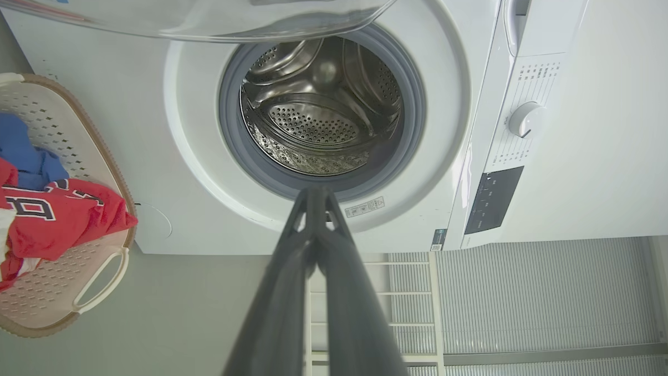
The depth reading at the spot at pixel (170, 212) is 56.2 cm.
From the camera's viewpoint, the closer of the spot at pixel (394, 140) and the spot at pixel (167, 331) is the spot at pixel (394, 140).
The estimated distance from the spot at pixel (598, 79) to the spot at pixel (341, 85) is 55.7 cm.
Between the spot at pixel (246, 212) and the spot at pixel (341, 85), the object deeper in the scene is the spot at pixel (341, 85).
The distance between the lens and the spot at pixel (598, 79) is 42.3 cm.
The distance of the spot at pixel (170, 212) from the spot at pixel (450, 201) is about 57.0 cm.
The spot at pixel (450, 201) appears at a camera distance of 53.1 cm.
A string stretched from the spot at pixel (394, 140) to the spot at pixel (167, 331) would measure 81.9 cm.
